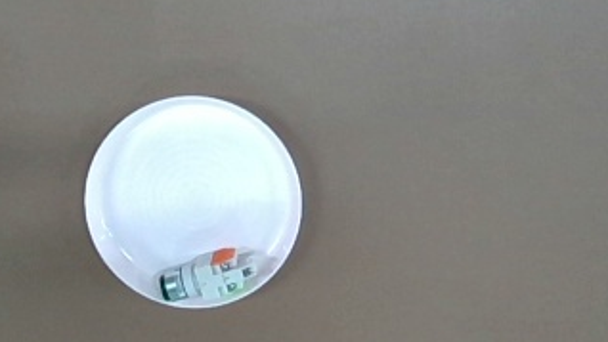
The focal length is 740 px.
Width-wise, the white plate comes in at 0.19 m.
